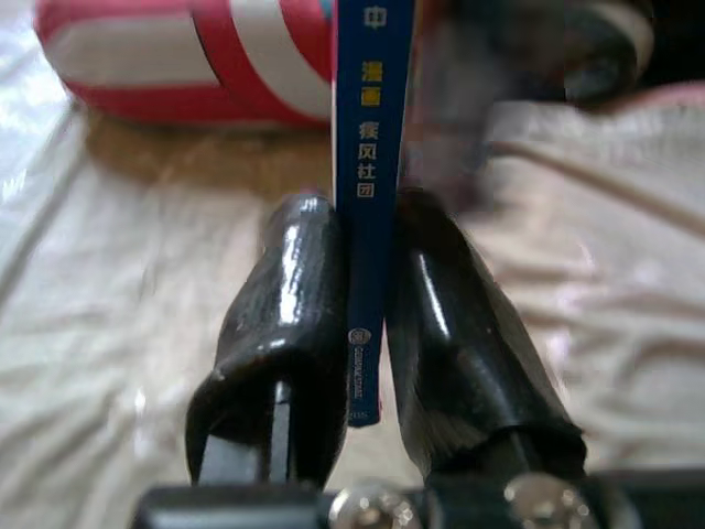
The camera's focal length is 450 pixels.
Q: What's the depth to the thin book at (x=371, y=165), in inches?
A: about 2.7 in
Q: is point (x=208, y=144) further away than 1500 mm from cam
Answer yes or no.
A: no
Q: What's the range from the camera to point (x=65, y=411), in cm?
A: about 38.8 cm
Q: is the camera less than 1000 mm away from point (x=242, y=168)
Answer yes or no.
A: yes
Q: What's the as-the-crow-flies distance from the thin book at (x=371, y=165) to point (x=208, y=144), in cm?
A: about 61.2 cm
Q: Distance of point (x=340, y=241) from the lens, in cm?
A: about 7.0 cm
